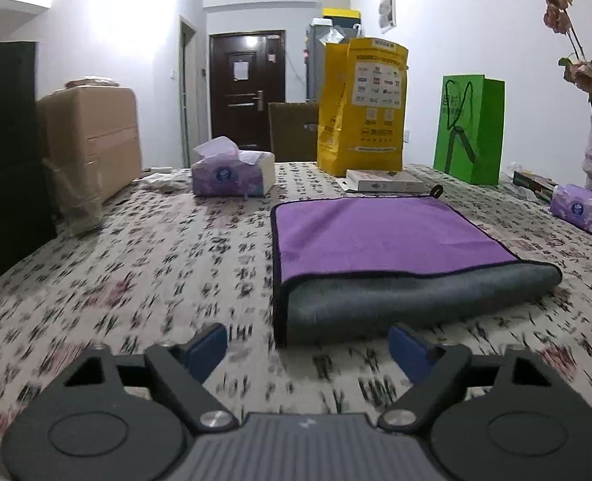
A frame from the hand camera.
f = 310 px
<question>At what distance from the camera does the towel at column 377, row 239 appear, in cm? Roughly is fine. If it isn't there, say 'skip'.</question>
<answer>36</answer>
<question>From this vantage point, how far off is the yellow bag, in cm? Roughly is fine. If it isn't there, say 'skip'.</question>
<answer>60</answer>
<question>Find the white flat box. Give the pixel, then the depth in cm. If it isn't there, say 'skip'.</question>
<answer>column 384, row 181, 55 cm</answer>
